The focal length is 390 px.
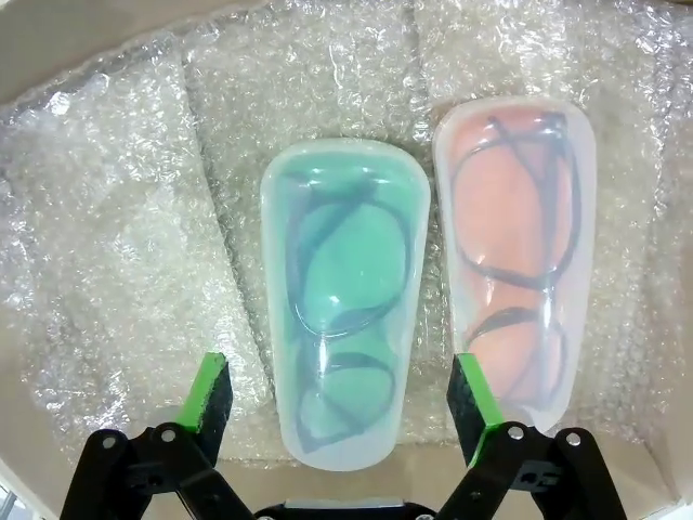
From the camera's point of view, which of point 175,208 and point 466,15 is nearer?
point 466,15

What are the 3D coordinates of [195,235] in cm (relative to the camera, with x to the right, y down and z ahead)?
(-6.7, -1.4, 16.3)

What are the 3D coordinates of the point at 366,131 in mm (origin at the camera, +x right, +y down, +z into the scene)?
(7, -52, 143)

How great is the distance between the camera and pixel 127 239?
0.535ft

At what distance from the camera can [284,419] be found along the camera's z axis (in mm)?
202

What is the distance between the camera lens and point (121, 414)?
21.6 cm

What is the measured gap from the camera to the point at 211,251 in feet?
0.55

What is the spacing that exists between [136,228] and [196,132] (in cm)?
5.4

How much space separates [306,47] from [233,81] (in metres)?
0.03

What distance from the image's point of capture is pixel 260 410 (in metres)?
0.21

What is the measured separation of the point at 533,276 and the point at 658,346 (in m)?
0.09

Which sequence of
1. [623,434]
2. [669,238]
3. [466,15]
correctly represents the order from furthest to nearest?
1. [623,434]
2. [669,238]
3. [466,15]

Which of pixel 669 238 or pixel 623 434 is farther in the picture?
pixel 623 434

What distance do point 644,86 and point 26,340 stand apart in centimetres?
32.9

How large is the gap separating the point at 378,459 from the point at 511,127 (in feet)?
0.61

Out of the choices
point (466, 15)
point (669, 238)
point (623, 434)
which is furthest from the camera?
point (623, 434)

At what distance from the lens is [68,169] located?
14.6 cm

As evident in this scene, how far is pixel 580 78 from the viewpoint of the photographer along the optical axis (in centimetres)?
12.4

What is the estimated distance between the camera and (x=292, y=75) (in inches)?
5.25

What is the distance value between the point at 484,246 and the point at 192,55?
0.456 ft

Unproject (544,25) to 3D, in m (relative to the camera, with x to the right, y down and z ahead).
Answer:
(0.076, -0.093, 0.116)

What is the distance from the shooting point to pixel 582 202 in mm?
143

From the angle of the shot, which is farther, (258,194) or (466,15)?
(258,194)
